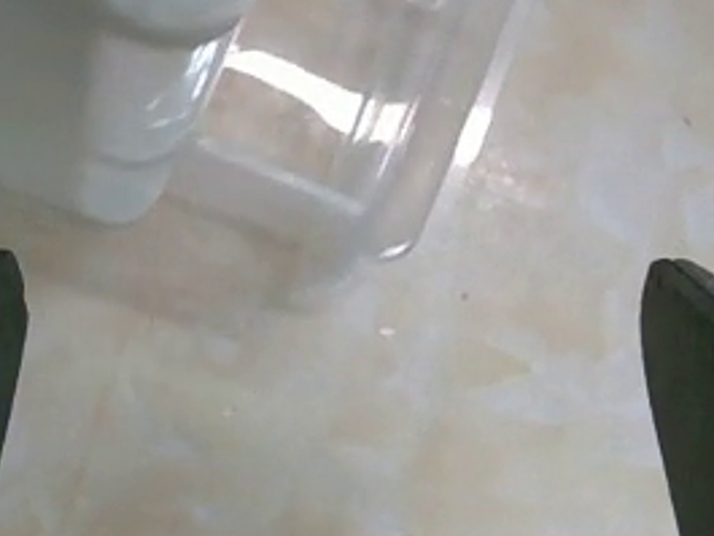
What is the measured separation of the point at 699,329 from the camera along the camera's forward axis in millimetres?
129

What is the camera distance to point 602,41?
275 mm

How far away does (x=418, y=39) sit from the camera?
26.4 centimetres

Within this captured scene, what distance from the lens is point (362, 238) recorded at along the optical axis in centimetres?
25.6

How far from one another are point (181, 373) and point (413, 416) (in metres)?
0.05

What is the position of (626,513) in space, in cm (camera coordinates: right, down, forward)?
(5.9, 5.3, 26.4)

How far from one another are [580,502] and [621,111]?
3.51 inches

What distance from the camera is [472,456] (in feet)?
0.84

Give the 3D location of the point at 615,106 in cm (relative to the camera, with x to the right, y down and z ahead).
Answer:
(6.1, -3.8, 27.4)

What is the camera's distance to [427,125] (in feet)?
0.86

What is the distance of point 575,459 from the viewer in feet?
0.86

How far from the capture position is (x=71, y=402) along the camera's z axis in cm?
23.9

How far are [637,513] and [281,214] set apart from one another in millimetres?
102

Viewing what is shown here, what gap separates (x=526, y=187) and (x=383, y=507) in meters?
0.08

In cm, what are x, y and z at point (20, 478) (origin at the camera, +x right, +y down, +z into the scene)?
(-6.7, 4.1, 23.6)

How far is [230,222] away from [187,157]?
17 millimetres

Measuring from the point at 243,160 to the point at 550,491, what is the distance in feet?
0.32

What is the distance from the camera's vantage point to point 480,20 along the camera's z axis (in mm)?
268
